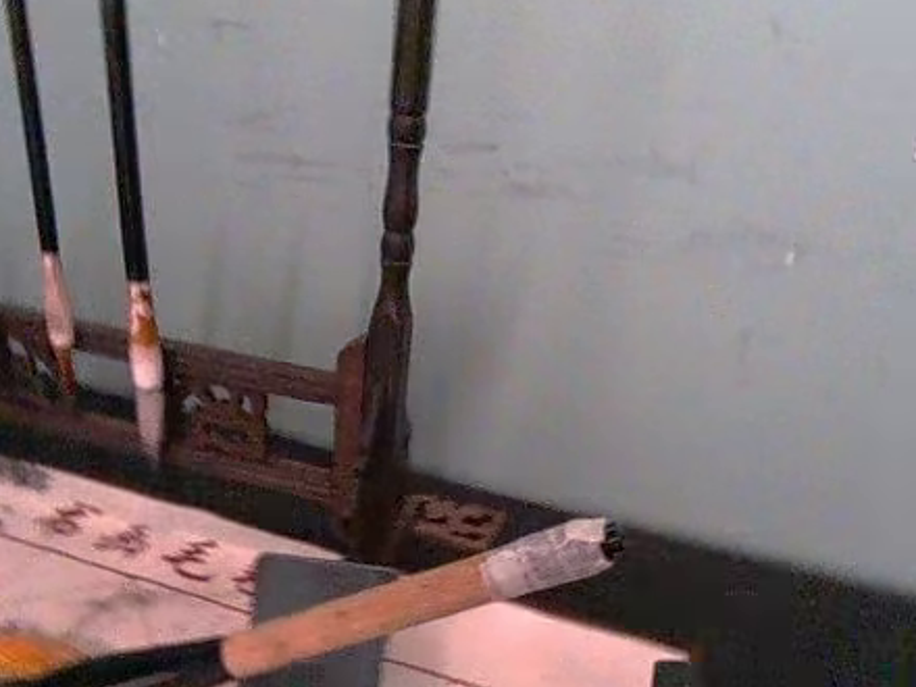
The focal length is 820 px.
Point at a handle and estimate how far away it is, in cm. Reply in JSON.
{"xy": [563, 554], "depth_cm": 20.6}
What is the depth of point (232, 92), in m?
0.408
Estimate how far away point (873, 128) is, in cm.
32.8
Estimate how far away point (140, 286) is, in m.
0.314
